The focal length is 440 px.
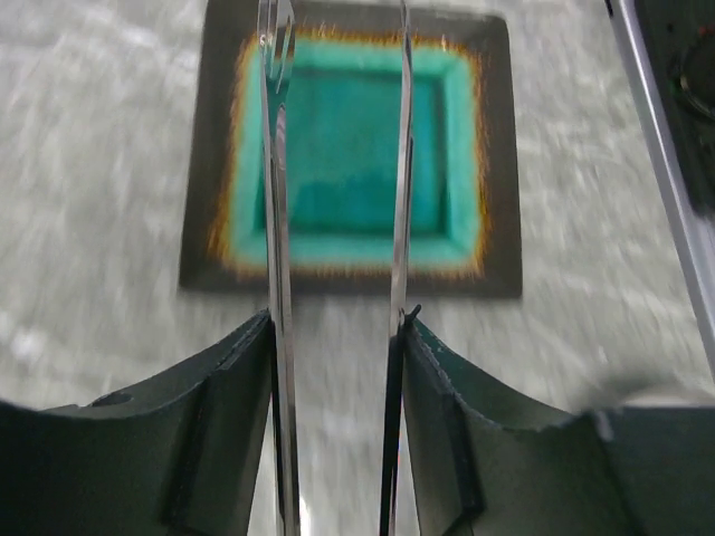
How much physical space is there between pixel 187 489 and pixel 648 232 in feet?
1.11

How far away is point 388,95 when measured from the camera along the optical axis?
0.30m

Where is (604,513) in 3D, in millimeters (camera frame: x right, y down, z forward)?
(19, 18, 33)

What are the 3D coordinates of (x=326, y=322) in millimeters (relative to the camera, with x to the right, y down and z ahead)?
(-19, 33, 278)

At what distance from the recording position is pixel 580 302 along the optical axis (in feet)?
0.96

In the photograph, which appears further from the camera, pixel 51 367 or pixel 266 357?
pixel 51 367

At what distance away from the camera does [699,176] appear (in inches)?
12.05

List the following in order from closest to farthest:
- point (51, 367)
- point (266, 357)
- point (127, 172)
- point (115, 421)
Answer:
point (115, 421) → point (266, 357) → point (51, 367) → point (127, 172)

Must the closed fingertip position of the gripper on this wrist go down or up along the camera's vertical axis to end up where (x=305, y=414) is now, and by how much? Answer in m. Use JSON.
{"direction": "down", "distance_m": 0.070}

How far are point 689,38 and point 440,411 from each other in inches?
15.81

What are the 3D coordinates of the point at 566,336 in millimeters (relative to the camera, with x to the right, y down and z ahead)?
(139, 43, 287)

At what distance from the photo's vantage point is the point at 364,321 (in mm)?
280

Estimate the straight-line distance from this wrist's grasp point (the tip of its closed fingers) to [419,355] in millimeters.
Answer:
48

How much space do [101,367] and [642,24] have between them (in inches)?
18.10

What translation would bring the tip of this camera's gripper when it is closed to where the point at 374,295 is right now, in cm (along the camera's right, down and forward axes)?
(1.7, -0.3, 11.2)

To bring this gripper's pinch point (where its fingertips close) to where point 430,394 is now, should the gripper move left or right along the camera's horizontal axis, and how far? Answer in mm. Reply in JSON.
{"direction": "right", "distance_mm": 21}

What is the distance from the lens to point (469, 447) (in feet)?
0.19

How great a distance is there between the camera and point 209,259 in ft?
0.85

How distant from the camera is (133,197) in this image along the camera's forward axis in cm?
28.7

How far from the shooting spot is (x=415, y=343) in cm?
11.6

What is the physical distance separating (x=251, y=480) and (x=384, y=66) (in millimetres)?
278

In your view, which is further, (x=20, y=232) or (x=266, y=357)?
(x=20, y=232)

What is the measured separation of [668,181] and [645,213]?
33 millimetres

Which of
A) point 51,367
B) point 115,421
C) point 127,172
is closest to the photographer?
point 115,421

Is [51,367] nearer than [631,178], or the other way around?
[51,367]

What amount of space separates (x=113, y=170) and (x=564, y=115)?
12.65 inches

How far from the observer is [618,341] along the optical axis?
28.8cm
